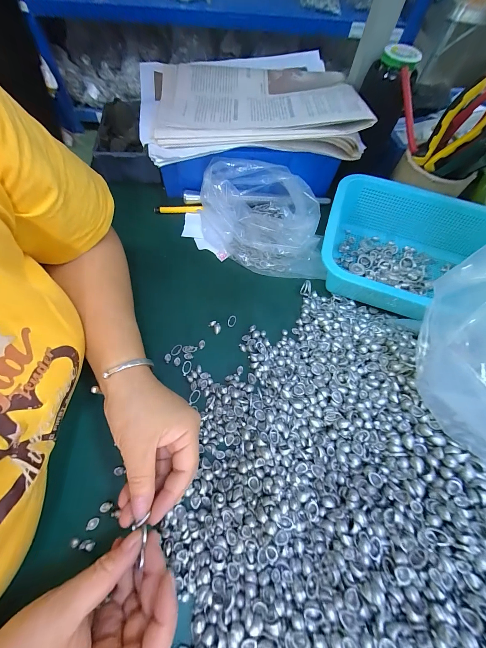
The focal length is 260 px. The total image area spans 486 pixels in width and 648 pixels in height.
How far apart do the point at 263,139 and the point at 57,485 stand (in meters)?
0.453

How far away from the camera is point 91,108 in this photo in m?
1.831

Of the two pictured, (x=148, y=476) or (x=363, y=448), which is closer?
(x=148, y=476)

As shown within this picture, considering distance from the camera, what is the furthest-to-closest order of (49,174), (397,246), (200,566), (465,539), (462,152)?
1. (397,246)
2. (462,152)
3. (200,566)
4. (465,539)
5. (49,174)

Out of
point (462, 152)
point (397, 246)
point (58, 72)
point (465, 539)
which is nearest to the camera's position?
point (465, 539)

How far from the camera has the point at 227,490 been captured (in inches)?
9.87

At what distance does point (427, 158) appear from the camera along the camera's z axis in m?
0.352

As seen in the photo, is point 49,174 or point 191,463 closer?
point 49,174

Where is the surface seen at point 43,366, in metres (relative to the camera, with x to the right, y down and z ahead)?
(-0.147, 0.031, 0.193)

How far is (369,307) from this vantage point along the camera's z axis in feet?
1.166

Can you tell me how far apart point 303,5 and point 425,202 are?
1.634 m

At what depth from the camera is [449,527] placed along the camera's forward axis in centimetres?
20.9

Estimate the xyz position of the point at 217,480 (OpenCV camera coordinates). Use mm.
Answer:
(-25, 153, 261)

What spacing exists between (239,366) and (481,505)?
9.14 inches

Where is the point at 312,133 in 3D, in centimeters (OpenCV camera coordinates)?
(9.0, -24.5, 33.4)

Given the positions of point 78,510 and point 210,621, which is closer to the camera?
point 210,621

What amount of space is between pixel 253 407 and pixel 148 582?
0.156 m

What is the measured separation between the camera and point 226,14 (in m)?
1.579

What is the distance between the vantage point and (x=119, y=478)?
25.5cm

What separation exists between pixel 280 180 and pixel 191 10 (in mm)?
2291

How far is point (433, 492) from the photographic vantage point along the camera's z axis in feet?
0.723

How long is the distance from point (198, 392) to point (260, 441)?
8.5cm

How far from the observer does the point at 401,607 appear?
0.649 ft
